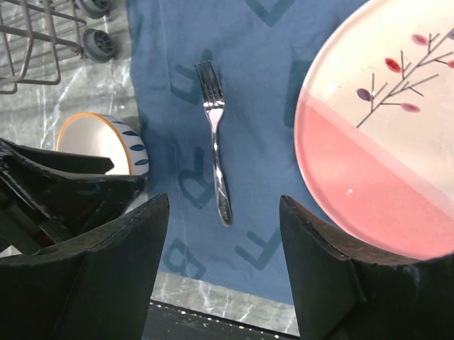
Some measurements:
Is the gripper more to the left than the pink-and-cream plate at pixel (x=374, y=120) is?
yes
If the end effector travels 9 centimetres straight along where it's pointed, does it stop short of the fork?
yes
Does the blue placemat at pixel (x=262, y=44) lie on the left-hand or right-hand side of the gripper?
right
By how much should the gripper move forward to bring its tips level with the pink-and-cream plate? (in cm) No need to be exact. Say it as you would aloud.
nine centimetres
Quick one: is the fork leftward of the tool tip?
yes
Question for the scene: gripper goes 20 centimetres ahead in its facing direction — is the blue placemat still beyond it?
no
